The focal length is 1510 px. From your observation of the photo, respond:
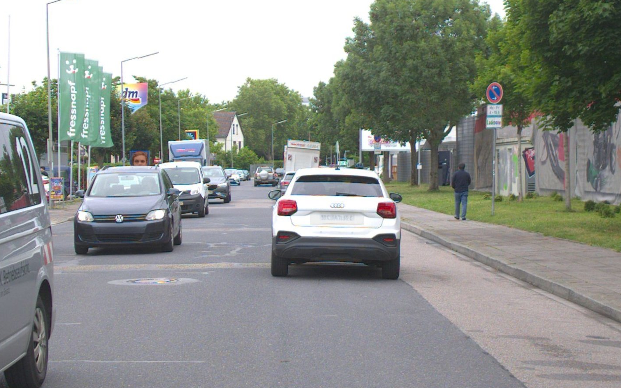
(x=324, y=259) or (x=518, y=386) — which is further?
(x=324, y=259)

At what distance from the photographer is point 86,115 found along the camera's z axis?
68.0 metres

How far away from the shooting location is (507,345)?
44.2 ft

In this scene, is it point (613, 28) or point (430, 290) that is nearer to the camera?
point (430, 290)

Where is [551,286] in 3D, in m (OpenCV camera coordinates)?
(3.32, 1.27, 20.83)

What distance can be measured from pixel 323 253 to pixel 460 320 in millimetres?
4576

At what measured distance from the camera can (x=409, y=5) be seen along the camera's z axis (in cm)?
7633

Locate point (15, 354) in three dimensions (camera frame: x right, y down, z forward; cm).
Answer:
(-178, 96, 905)

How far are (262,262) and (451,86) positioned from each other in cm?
5053

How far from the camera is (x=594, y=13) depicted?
30308mm

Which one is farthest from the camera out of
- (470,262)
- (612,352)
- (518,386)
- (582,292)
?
(470,262)

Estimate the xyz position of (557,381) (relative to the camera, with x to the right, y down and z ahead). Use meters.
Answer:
(1.85, 1.39, 11.31)

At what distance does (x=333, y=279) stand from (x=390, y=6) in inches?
2249

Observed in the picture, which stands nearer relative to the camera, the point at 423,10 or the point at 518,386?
the point at 518,386

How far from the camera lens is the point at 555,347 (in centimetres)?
1366

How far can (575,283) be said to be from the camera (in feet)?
65.6

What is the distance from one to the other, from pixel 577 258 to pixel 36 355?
15642 millimetres

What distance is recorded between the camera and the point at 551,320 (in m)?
16.0

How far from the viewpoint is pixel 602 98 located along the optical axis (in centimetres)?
3149

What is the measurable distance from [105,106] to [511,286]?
174 ft

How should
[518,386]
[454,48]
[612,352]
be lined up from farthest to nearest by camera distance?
[454,48], [612,352], [518,386]

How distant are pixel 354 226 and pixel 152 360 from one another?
26.3 feet

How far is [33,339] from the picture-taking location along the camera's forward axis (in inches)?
378
